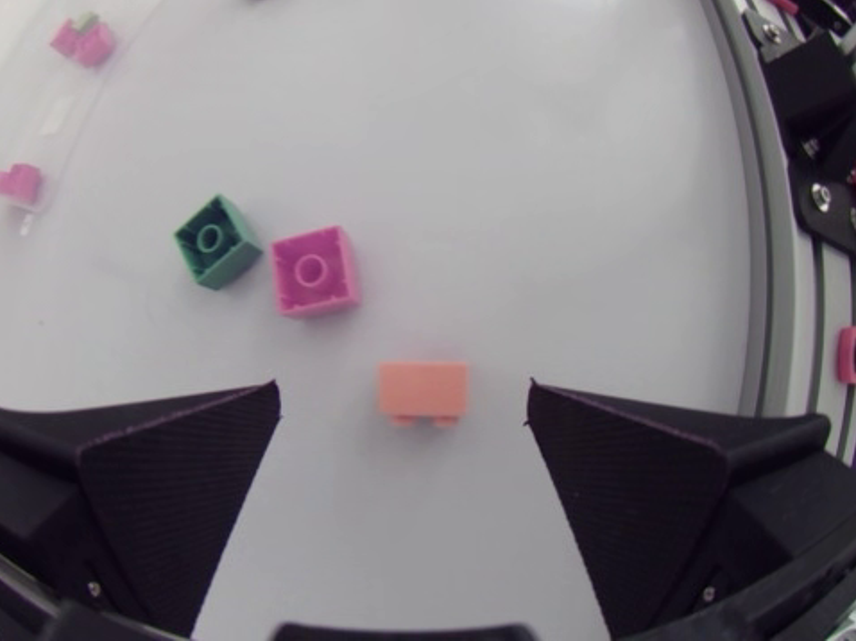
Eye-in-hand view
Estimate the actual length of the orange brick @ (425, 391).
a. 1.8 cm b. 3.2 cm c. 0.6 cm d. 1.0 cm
b. 3.2 cm
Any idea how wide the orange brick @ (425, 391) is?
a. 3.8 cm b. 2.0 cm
b. 2.0 cm
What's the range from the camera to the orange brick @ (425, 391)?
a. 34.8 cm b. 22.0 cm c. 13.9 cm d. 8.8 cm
c. 13.9 cm
